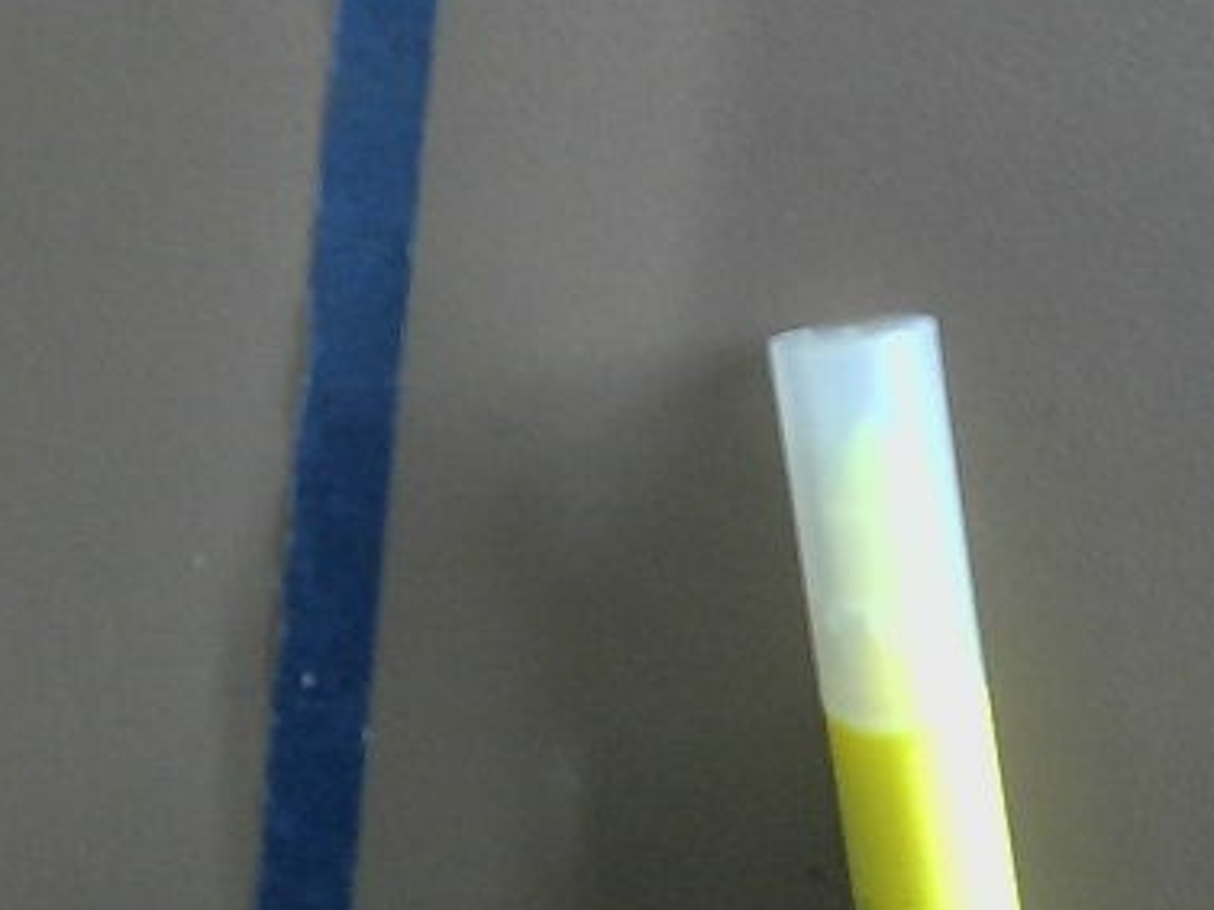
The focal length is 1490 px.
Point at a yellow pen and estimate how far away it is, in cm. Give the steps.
Pixel: (857, 388)
Opposite edges: (821, 698), (984, 674)
Size in pixels = sqrt((984 - 821)^2 + (698 - 674)^2) = 165 px
Real size: about 1.5 cm
Distance = focal length * real size / size in pixels = 1490 * 1.5 / 165 = 13.5 cm
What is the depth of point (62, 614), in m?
0.150
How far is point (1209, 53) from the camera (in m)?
0.142
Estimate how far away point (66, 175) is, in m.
0.147
